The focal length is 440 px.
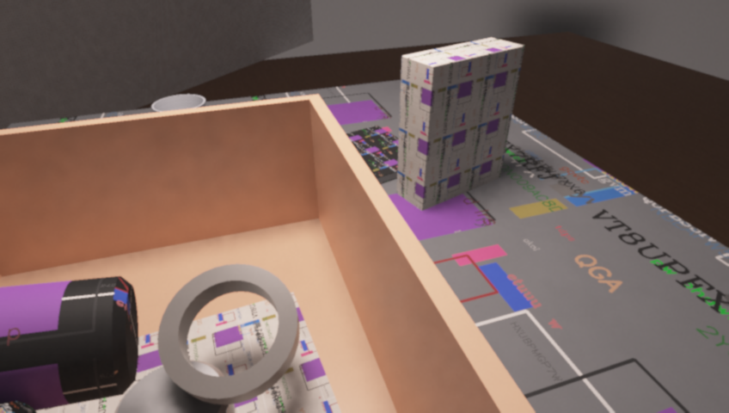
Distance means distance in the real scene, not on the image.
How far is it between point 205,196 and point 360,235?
9.65 inches

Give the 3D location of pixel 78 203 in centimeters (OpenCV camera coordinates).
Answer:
(-31.7, -0.3, 48.5)

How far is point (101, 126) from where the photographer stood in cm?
45.1

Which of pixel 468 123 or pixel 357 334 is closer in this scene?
pixel 357 334

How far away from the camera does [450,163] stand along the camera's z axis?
1.970ft

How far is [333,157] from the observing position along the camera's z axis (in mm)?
426

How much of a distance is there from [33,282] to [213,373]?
29.4 centimetres

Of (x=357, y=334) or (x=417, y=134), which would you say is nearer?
(x=357, y=334)

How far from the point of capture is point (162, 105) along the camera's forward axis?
76.9 centimetres

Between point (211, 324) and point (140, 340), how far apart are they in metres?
0.07

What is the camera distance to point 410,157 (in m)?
0.59

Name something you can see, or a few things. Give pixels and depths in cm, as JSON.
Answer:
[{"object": "box", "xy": [455, 118], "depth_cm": 56.4}]

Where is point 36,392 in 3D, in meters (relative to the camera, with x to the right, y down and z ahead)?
(-0.177, 0.100, 0.236)

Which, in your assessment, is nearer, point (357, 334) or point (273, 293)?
point (273, 293)

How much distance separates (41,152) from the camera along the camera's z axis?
447 mm

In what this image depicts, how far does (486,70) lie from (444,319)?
41.8 cm

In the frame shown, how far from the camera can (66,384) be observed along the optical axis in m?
0.24

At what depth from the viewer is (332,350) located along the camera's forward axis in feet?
1.36
